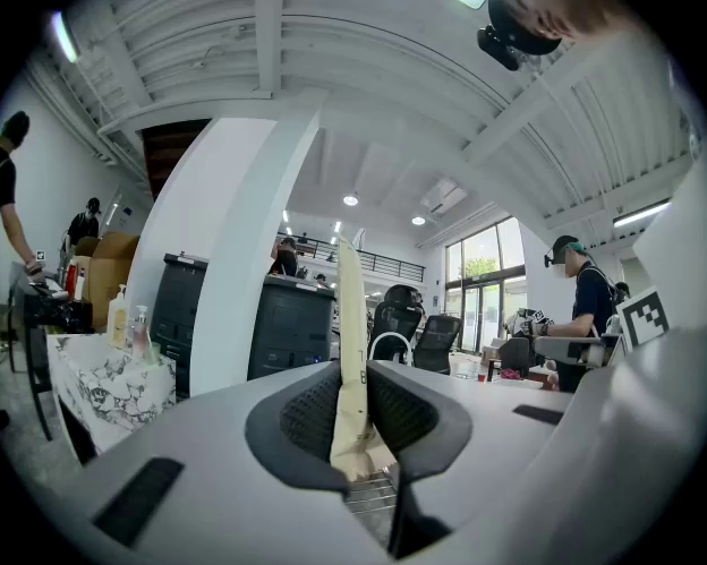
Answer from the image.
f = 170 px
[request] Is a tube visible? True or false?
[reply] true
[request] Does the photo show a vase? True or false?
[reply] false
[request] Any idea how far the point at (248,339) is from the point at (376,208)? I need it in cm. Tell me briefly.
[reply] The real-world distance between the point at (248,339) and the point at (376,208) is approximately 667.6 centimetres.
